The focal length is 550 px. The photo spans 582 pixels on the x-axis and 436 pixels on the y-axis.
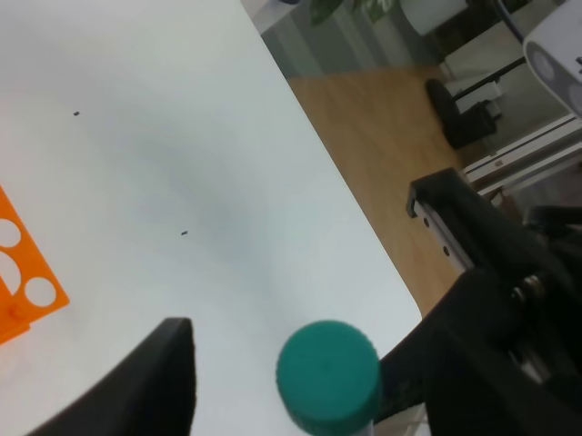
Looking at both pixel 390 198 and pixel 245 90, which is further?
pixel 390 198

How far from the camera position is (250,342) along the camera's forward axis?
16.37 inches

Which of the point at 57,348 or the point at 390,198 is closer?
the point at 57,348

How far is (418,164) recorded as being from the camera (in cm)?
242.9

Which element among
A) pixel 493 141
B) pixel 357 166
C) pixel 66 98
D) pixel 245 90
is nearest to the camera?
pixel 66 98

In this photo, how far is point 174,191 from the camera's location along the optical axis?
42.8cm

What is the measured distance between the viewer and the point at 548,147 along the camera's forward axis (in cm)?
267.3

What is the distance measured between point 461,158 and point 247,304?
2.587 metres

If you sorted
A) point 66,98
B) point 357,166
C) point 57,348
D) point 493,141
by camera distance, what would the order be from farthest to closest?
point 493,141, point 357,166, point 66,98, point 57,348

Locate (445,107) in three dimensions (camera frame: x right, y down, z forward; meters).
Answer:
(0.824, -0.573, 2.969)

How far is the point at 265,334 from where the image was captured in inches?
16.97

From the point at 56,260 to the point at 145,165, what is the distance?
0.110 metres

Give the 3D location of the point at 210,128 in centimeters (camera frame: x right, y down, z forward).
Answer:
(-7.2, -7.7, 49.3)

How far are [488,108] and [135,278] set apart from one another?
2957 millimetres

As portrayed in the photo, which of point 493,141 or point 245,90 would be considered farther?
point 493,141

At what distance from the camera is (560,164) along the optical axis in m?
2.843

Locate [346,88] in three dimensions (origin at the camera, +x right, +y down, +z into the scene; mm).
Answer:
(227, -511, 2240)

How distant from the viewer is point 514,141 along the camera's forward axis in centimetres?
279.0

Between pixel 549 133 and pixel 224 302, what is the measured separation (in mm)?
2595

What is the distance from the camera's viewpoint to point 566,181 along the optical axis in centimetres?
298.4

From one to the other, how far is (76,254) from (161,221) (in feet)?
0.243

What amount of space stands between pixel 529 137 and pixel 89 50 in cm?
261.7

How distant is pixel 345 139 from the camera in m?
2.046
